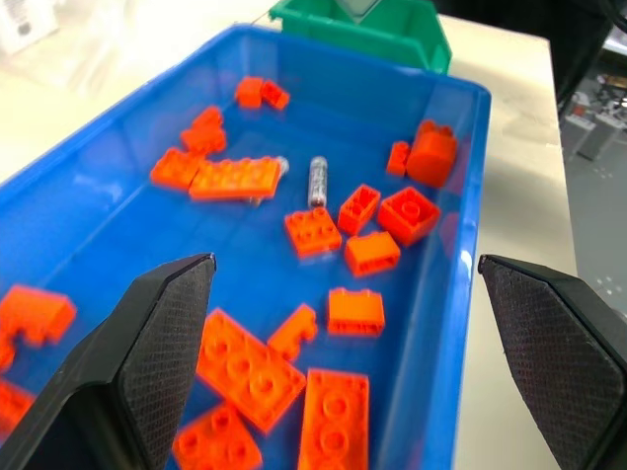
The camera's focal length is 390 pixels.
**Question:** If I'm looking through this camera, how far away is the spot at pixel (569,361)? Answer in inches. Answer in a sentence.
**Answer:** Measured from the camera, the spot at pixel (569,361) is 2.6 in away.

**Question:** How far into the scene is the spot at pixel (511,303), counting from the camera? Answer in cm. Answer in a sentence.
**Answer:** The spot at pixel (511,303) has a depth from the camera of 8.7 cm.

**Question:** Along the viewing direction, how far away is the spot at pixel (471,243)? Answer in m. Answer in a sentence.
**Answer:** The estimated depth of the spot at pixel (471,243) from the camera is 0.194 m.

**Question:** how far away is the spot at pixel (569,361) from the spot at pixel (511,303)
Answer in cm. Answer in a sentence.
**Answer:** The direct distance between the spot at pixel (511,303) and the spot at pixel (569,361) works out to 2.1 cm.

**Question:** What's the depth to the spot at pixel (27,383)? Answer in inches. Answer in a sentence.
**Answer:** From where the picture was taken, the spot at pixel (27,383) is about 7.2 in away.

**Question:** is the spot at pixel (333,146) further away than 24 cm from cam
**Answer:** yes

